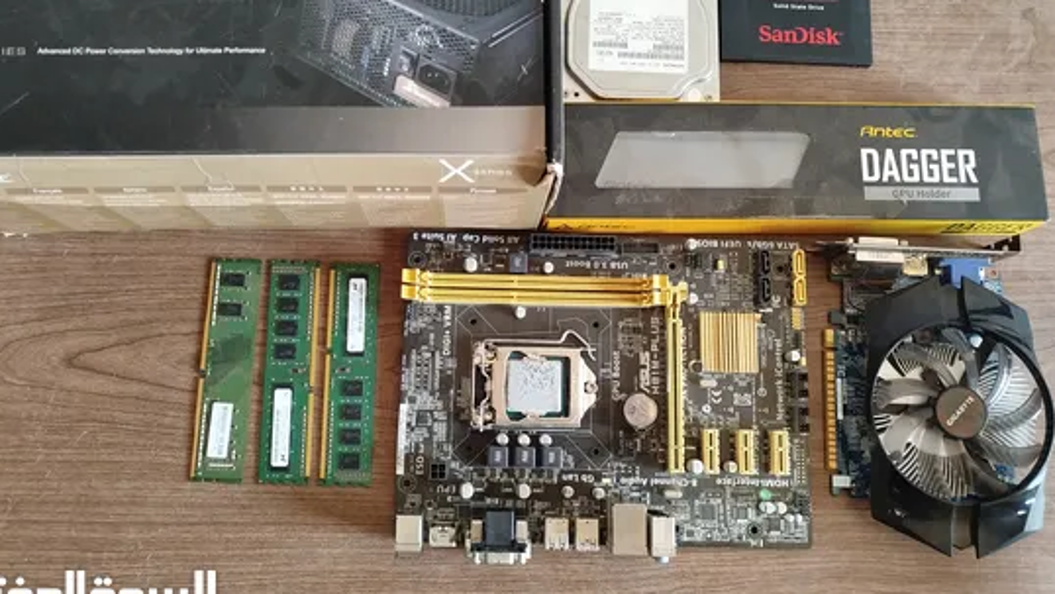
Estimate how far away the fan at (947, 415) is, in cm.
51.2
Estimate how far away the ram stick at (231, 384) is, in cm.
52.6
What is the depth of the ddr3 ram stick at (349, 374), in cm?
52.7
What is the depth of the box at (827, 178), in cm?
54.2
